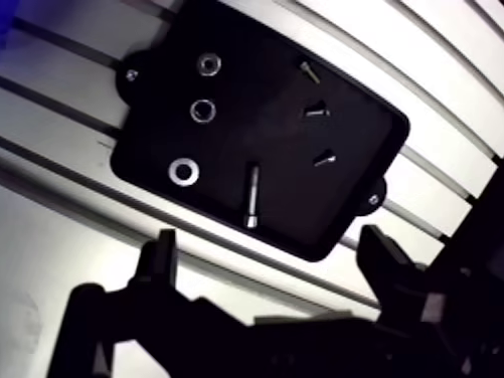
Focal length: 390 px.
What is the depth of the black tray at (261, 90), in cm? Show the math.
Actual span ≈ 14.9 cm
Opposite edges: (205, 213), (294, 44)
Span in the image = √((294 - 205)² + (213 - 44)²) = 191 px
Depth = focal length × actual span / span in the image = 390 × 14.9 / 191 = 30.4 cm
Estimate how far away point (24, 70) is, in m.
0.273
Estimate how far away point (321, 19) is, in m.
0.262
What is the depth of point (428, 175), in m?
0.308
